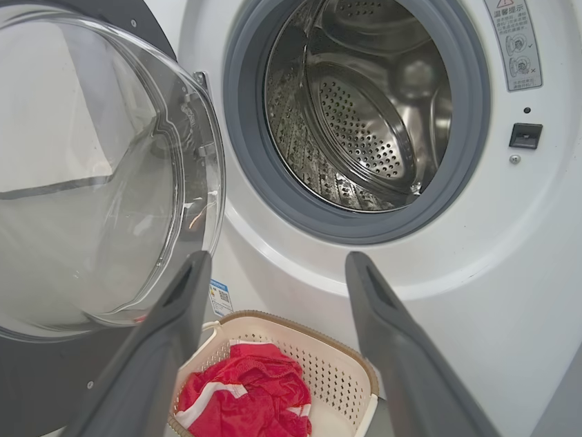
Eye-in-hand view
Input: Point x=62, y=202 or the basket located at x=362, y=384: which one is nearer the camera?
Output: point x=62, y=202
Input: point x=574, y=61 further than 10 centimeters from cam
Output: yes
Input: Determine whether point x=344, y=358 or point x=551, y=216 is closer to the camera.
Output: point x=551, y=216
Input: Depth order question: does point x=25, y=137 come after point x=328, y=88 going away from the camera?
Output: no
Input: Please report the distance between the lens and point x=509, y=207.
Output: 33.7 centimeters
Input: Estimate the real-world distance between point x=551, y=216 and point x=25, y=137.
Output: 41.4 centimeters
